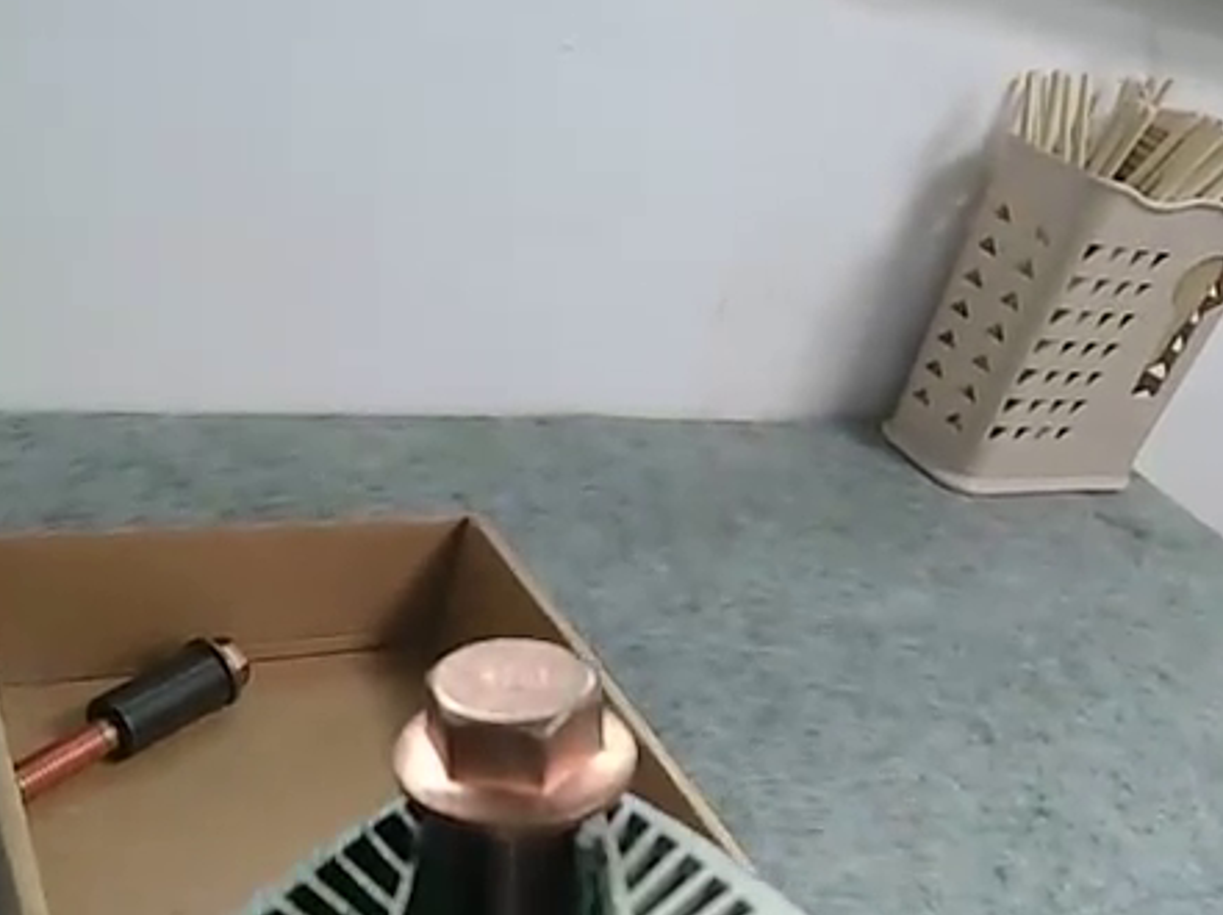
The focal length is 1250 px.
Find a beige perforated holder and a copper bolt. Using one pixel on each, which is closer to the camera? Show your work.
Beige perforated holder: at (1085, 298), depth ≈ 60.2 cm
Copper bolt: at (517, 752), depth ≈ 10.6 cm
Comparison: 10.6 < 60.2
Answer: copper bolt
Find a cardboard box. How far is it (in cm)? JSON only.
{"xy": [148, 849], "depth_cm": 30.4}
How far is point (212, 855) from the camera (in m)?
0.31
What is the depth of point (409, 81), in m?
0.45
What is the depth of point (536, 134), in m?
0.49
